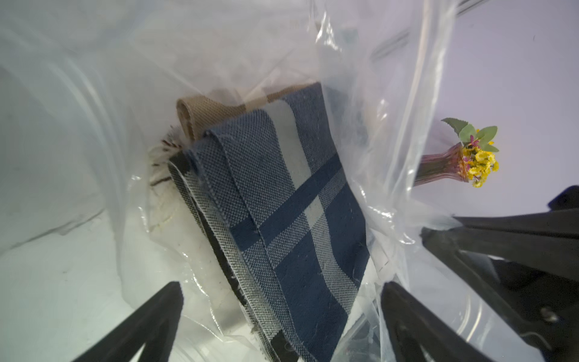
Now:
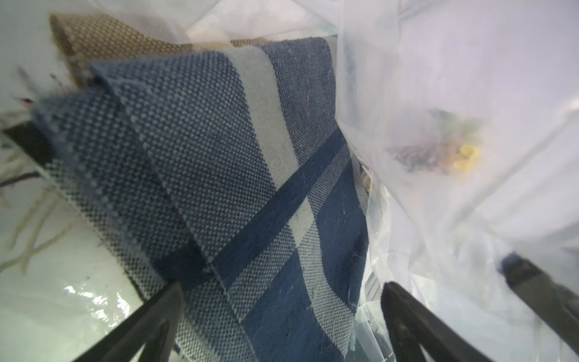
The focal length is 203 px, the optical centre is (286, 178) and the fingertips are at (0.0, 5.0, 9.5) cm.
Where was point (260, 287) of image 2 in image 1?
[285, 250]
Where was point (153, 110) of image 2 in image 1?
[233, 147]
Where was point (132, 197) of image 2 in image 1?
[222, 189]
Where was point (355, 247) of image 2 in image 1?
[362, 239]
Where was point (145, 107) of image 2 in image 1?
[230, 146]
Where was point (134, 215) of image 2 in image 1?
[223, 199]
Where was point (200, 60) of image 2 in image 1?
[253, 117]
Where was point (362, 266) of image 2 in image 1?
[366, 253]
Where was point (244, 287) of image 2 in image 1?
[275, 248]
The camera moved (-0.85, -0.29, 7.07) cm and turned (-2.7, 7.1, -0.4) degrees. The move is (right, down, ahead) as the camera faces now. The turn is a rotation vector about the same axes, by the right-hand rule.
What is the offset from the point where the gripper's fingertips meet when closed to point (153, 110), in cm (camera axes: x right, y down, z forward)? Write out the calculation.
Match in image 1: (233, 147)
Lens distortion: small
With the camera's turn undone = (233, 147) rotated by (2.7, -7.1, 0.4) degrees = (205, 135)
Disparity in x = 205 - 153 = 52 px
Pixels from centre = 205 - 286 = -81 px
Depth = (focal length · move right - pixels from centre · move ahead) / disparity = (203 · (-0.85) - (-81) · 7.07) / 52 = (-172.55 - (-572.67)) / 52 = 400.12 / 52 = 7.7 cm
Right of the camera ≈ -5.0 cm
Down from the camera ≈ -2.4 cm
Offset = (right, down, depth) - fingertips = (-5.0, -2.4, 7.7) - (0.0, 5.0, 9.5) = (-5.0, -7.4, -1.8) cm
Between the fingers? no
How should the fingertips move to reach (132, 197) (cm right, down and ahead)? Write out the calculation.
Match in image 1: (222, 189)
Lens distortion: small
With the camera's turn undone = (222, 189) rotated by (2.7, -7.1, 0.4) degrees = (193, 179)
Disparity in x = 193 - 132 = 61 px
Pixels from centre = 193 - 286 = -93 px
Depth = (focal length · move right - pixels from centre · move ahead) / disparity = (203 · (-0.85) - (-93) · 7.07) / 61 = (-172.55 - (-657.51)) / 61 = 484.96 / 61 = 8.0 cm
Right of the camera = (x - centre x) · depth / focal length = (132 - 286) · 8.0 / 203 = -6.1 cm
Down from the camera = (y - centre y) · depth / focal length = (197 - 178) · 8.0 / 203 = 0.7 cm
Offset = (right, down, depth) - fingertips = (-6.1, 0.7, 8.0) - (0.0, 5.0, 9.5) = (-6.1, -4.3, -1.5) cm
Between the fingers? no
